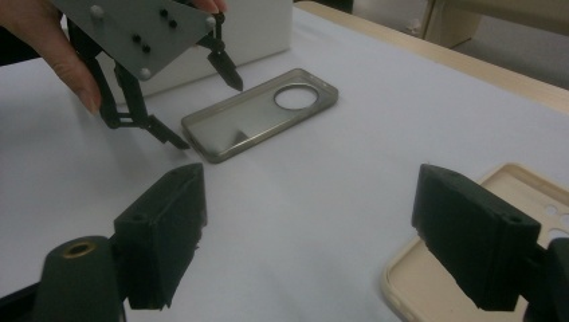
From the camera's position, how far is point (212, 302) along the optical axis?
186mm

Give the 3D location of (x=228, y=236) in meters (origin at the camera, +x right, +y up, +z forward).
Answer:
(-0.042, -0.057, 0.220)

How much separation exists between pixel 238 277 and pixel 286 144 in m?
0.14

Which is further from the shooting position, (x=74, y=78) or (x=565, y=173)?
(x=565, y=173)

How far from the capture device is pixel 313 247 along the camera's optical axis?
8.27 inches

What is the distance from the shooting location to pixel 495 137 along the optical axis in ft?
0.93

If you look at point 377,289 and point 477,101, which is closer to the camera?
point 377,289

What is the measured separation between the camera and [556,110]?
0.31 metres

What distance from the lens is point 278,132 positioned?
303mm

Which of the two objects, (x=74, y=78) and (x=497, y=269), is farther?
(x=74, y=78)

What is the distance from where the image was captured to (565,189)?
22.4cm

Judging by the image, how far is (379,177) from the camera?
0.25 meters

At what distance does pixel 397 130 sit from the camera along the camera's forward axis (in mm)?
297

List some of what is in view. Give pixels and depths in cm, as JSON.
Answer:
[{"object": "beige case", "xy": [409, 282], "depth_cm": 18.8}, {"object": "grey case", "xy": [269, 112], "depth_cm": 32.9}]

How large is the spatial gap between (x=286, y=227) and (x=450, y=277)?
0.12m

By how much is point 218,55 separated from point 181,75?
13.8cm

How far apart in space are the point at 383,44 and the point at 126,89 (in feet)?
1.20

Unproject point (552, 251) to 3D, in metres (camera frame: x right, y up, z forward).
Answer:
(0.056, -0.019, 0.061)
